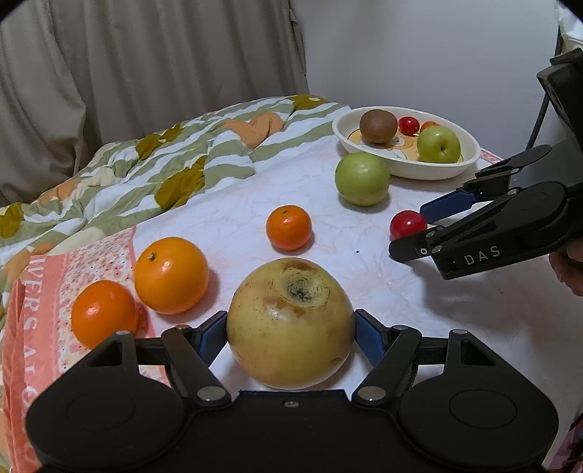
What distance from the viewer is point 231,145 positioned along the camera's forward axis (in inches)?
28.27

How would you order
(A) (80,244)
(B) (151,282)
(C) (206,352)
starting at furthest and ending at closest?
(A) (80,244) > (B) (151,282) > (C) (206,352)

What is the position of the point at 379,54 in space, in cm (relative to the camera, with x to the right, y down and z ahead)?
(34.5, -78.2, 81.0)

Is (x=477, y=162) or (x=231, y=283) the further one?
(x=477, y=162)

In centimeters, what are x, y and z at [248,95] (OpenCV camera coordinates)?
(-23.6, -87.1, 130.2)

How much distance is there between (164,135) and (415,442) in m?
1.29

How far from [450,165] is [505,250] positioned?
0.18m

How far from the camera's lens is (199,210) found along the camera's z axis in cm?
28.0

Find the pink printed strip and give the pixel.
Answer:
(36,328)

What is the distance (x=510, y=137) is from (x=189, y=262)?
0.93 m

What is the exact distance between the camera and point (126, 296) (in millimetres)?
173

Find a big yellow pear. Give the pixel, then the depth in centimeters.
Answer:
[290, 322], 11.4 centimeters

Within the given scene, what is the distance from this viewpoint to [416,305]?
0.586 feet

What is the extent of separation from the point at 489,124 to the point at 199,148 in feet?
3.11

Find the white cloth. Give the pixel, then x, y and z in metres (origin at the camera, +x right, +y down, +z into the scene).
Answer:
(455, 302), at (0.122, 0.036, 0.174)

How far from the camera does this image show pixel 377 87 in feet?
3.06

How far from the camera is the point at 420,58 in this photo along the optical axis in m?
0.69

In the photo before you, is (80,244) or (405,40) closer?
(80,244)

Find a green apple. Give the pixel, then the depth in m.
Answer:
(362, 179), 0.228 m

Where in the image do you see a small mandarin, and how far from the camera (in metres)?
(288, 227), 0.211 metres

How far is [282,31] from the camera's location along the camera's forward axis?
1.06 meters

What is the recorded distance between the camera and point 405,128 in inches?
13.80
